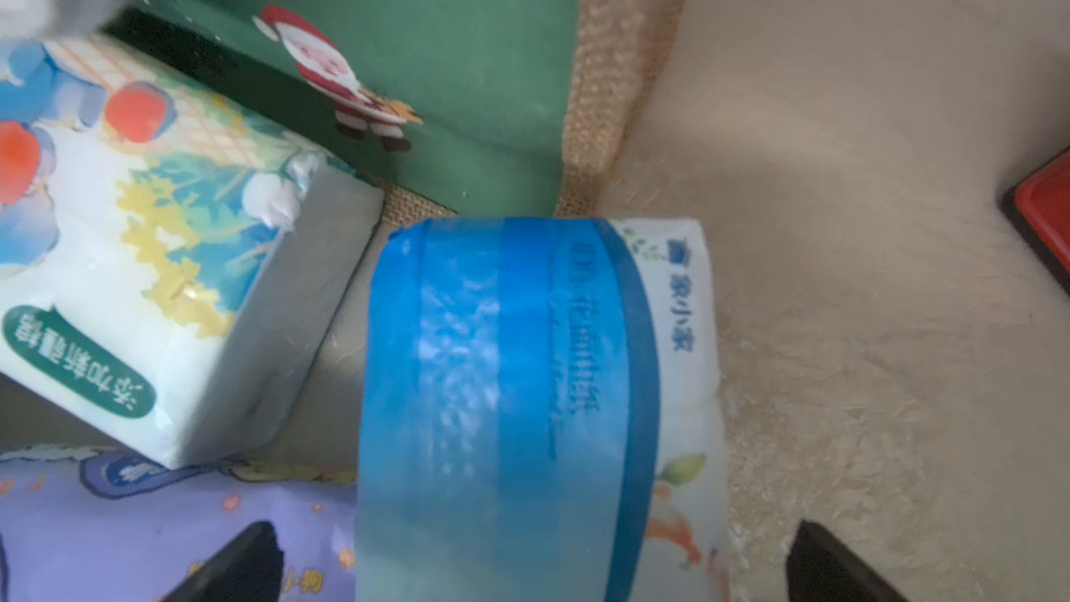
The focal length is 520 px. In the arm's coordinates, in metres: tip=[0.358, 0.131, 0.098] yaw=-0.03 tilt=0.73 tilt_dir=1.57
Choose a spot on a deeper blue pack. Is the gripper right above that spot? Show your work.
Deeper blue pack: at (499, 408)
Spot straight below the gripper: (538, 562)
Error right in the image: about -0.007 m
Error up in the image: about 0.025 m
Image right, in the arm's axes = (cos(yaw), sin(yaw)) = (cos(-0.03), sin(-0.03)) = (1.000, -0.030)
Image up, in the arm's axes = (-sin(yaw), cos(yaw)) = (0.030, 1.000)
Move = error right * image right + error up * image up = -0.007 * (1.000, -0.030) + 0.025 * (0.030, 1.000) = (-0.006, 0.025) m
New position = tip + move = (0.358, 0.131) + (-0.006, 0.025) = (0.352, 0.156) m
Distance to move = sqrt((-0.006)^2 + 0.025^2) = 0.026 m
Lined up (within 0.02 m)? 0.026 >= 0.02, so no
